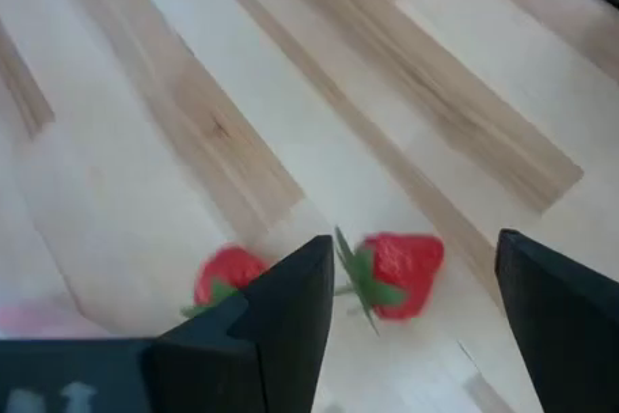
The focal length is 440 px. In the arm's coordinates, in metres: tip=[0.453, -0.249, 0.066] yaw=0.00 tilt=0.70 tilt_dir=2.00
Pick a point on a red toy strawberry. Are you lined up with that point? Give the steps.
Red toy strawberry: at (392, 265)
Spot straight below the gripper: (455, 269)
Offset right in the image ≈ -0.016 m
Offset up in the image ≈ 0.000 m
Image right, in the arm's axes = (cos(yaw), sin(yaw)) = (cos(0.00), sin(0.00)) = (1.000, 0.000)
Image up, in the arm's axes = (-sin(yaw), cos(yaw)) = (0.000, 1.000)
Move = offset right × image right + offset up × image up = -0.016 × (1.000, 0.000) + 0.000 × (0.000, 1.000) = (-0.016, 0.000) m
Goal = tip + move = (0.453, -0.249) + (-0.016, 0.000) = (0.437, -0.249) m
Distance to move = √((-0.016)² + 0.000²) = 0.016 m
Lined up (within 0.02 m)? 0.016 < 0.02, so yes
